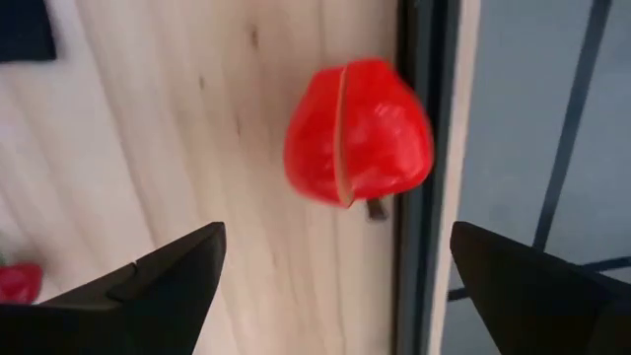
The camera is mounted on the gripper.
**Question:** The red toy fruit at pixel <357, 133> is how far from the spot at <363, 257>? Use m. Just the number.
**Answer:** 0.104

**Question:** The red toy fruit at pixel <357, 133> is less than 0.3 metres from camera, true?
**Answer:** Yes

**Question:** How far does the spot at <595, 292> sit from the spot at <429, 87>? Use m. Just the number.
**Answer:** 0.109

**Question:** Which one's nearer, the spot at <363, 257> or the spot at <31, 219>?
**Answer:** spot at <31, 219>

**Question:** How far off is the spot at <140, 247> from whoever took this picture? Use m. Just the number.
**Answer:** 0.163

